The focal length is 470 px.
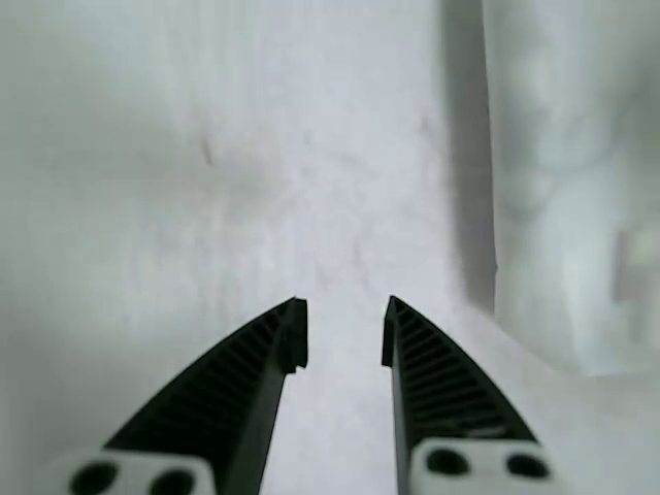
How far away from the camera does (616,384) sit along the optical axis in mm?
188

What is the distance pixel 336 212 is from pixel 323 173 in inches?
0.59

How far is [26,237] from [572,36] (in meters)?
0.20

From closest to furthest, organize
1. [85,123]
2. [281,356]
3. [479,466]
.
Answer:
[479,466] < [281,356] < [85,123]

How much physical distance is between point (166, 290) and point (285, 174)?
6.4cm

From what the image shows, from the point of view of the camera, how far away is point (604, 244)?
0.17m

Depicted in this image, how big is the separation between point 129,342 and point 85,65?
10.3 cm

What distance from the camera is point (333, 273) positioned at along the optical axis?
175mm

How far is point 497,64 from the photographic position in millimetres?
150

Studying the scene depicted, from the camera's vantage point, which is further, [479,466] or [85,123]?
[85,123]

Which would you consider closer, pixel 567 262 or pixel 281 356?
pixel 281 356

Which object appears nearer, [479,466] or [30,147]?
[479,466]

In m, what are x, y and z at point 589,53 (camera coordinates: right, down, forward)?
(0.085, -0.059, 0.148)

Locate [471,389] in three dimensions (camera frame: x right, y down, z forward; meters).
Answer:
(0.030, 0.029, 0.093)

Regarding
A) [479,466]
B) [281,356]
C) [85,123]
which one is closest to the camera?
[479,466]

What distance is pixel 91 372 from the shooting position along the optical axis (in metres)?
0.19

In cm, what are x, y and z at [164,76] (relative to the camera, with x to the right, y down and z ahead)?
(-5.0, -5.4, 15.4)

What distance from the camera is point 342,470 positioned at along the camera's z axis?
20.5 cm

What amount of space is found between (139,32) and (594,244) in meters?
0.17

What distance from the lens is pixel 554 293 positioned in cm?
17.6

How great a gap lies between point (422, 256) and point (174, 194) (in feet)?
0.30

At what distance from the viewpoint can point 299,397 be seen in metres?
0.19

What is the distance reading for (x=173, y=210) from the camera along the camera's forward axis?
168 millimetres
